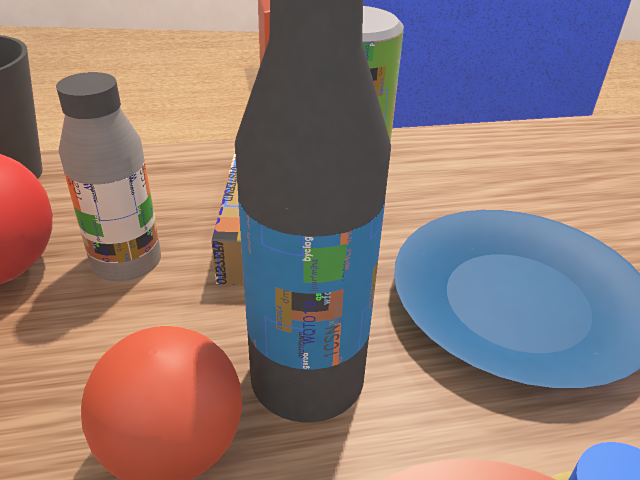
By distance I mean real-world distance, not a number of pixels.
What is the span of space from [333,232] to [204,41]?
2949 mm

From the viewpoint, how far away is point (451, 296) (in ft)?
1.17

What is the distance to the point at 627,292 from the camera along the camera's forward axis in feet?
1.15

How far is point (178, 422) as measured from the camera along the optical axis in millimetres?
224

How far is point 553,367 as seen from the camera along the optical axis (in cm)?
30.5

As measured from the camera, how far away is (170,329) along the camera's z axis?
250 millimetres

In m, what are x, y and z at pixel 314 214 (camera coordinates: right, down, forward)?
(-0.002, -0.009, 0.212)

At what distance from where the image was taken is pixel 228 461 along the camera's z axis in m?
0.27

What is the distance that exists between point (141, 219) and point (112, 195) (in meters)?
0.03

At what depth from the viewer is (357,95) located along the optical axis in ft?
0.66

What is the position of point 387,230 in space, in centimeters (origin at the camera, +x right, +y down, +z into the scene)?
(4.7, -0.7, 41.4)

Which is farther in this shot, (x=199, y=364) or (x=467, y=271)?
(x=467, y=271)

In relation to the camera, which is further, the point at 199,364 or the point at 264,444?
the point at 264,444

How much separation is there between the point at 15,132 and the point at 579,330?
1.279ft

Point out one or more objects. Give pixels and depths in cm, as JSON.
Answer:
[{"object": "plate", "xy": [523, 297], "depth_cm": 35.8}, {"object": "ball", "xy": [161, 405], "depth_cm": 22.3}]

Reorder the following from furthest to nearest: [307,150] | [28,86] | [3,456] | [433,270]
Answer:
1. [28,86]
2. [433,270]
3. [3,456]
4. [307,150]

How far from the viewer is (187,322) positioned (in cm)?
33.9

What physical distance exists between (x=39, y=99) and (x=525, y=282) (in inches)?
95.85
